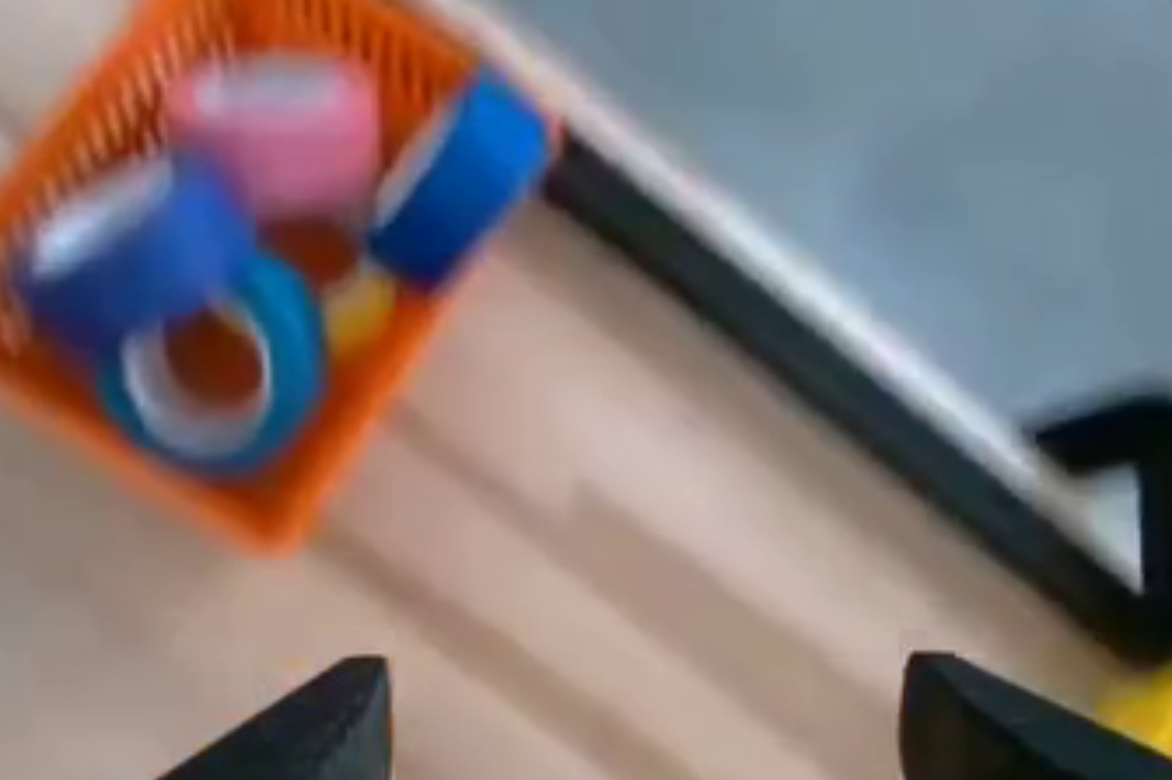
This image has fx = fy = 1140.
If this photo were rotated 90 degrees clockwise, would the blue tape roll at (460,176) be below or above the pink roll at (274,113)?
below
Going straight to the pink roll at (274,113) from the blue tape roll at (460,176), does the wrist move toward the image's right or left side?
left
